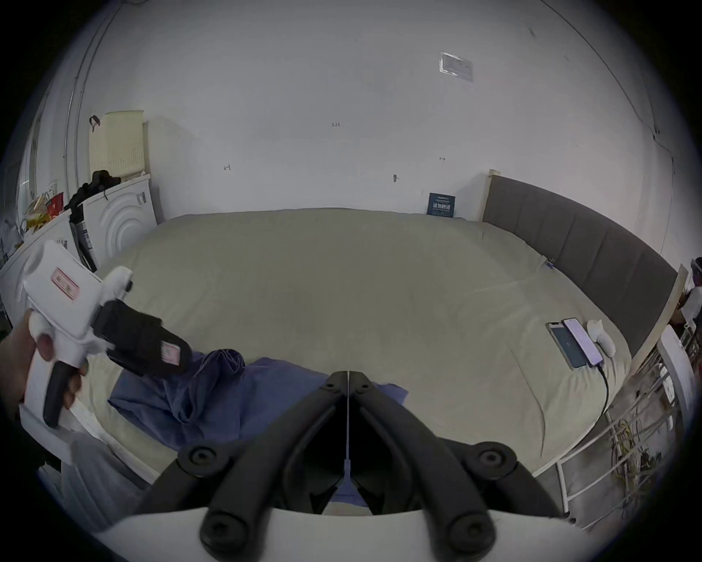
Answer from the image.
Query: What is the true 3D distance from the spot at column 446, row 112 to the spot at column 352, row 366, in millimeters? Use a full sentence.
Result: In the real scene, the spot at column 446, row 112 and the spot at column 352, row 366 are separated by 1313 millimeters, point to point.
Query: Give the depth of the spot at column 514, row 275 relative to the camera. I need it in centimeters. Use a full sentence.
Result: Measured from the camera, the spot at column 514, row 275 is 51.9 centimeters away.
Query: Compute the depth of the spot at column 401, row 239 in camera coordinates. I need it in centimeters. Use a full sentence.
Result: Measured from the camera, the spot at column 401, row 239 is 71.0 centimeters away.
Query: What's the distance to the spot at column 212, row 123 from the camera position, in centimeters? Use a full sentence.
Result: The spot at column 212, row 123 appears at a camera distance of 80.0 centimeters.
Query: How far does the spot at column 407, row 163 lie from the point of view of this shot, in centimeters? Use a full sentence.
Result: The range from the camera to the spot at column 407, row 163 is 101.3 centimeters.
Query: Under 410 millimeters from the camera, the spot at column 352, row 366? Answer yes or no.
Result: Yes.
